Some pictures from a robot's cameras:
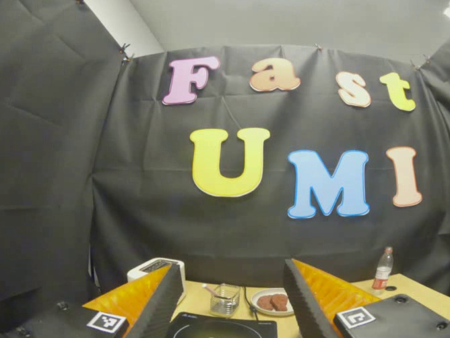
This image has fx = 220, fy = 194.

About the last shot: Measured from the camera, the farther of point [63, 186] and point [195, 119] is point [195, 119].
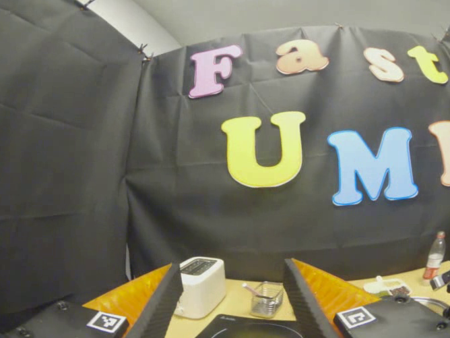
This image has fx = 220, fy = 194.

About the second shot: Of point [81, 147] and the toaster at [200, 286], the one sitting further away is point [81, 147].
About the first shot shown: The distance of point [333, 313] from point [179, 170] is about 92.9cm.
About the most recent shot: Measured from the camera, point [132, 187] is 104.0cm away.
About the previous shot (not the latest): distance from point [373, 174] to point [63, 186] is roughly 141.0cm
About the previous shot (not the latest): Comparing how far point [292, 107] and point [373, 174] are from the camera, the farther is point [292, 107].
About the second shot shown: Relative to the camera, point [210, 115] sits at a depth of 98.7cm.
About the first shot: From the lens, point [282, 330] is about 46.2cm away.
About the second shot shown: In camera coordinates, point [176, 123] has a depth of 104.3cm.
